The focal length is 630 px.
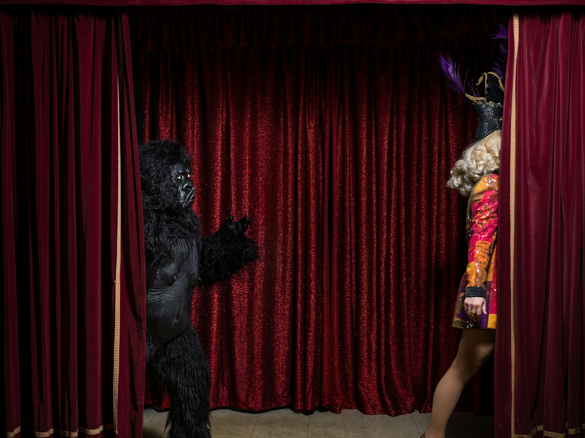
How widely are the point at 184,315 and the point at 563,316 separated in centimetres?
150

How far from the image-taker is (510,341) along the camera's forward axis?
7.49ft

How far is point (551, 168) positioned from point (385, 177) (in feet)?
3.86

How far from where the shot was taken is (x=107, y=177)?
2334mm

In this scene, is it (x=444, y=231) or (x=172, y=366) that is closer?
(x=172, y=366)

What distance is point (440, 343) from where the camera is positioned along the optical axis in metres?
3.39

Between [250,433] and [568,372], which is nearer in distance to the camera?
[568,372]

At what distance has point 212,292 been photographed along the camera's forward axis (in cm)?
339

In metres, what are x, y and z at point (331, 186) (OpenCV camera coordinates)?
(0.21, -0.18, 3.39)

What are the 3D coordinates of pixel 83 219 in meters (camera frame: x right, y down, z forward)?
(-0.76, 0.00, 2.29)

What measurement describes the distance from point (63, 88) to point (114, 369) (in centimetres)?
104

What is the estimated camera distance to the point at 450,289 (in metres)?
3.38

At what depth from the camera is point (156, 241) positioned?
2541 millimetres

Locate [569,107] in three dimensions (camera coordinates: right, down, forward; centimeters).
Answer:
(102, -41, 227)

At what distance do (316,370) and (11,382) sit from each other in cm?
162

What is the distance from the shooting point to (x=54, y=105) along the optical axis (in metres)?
2.29

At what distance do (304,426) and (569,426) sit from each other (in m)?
1.35

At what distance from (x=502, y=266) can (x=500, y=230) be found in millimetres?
131

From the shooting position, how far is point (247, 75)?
11.0 feet

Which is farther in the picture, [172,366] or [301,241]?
[301,241]

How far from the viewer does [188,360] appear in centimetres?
269
